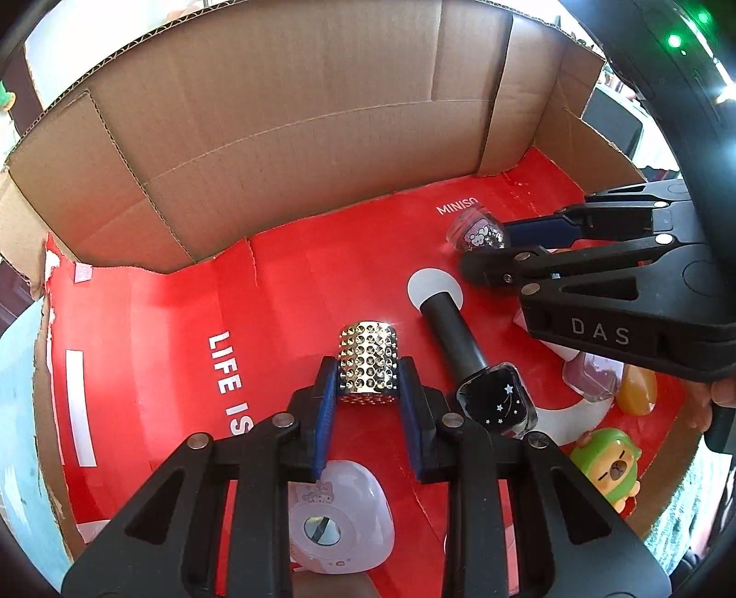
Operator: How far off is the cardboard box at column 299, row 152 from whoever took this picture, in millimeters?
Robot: 132
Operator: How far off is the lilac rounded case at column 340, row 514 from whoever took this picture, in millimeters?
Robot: 76
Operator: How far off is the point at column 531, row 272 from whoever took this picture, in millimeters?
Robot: 94
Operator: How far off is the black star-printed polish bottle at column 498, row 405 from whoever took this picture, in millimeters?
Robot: 100
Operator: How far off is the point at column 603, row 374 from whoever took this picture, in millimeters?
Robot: 106
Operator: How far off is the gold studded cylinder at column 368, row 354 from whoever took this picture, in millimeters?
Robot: 111
